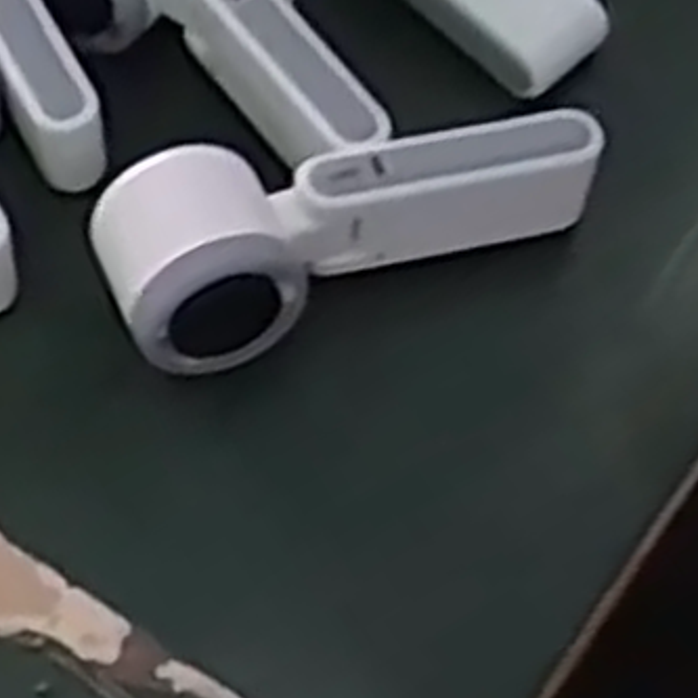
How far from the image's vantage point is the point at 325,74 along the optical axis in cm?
55.2

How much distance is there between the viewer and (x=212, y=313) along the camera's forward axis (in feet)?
1.690

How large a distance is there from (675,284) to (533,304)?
0.160 feet

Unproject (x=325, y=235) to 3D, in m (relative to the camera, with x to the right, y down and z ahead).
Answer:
(-0.008, -0.037, 0.535)

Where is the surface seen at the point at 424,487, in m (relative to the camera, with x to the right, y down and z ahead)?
(0.027, 0.049, 0.570)

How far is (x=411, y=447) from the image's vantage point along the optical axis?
0.569m

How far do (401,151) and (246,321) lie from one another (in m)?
0.076

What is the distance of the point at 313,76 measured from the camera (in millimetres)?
551

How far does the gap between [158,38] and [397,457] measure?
0.596 feet

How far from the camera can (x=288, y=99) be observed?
554 millimetres

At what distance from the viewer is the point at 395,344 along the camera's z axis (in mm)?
564

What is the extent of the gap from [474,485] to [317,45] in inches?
6.35

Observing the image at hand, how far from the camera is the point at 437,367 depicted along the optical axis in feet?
1.847

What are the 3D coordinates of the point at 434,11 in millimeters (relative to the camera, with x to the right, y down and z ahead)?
(31, -123, 606)

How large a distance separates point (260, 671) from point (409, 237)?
0.165 meters

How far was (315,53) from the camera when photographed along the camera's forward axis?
559mm

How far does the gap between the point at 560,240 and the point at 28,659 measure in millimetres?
232

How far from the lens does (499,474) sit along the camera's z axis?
0.564 meters
